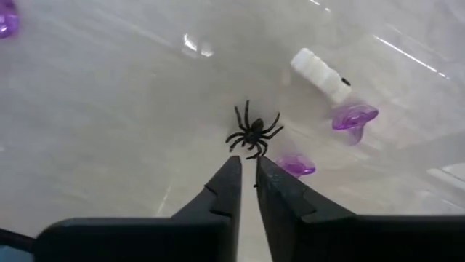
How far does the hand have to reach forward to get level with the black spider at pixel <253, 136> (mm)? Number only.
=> 31
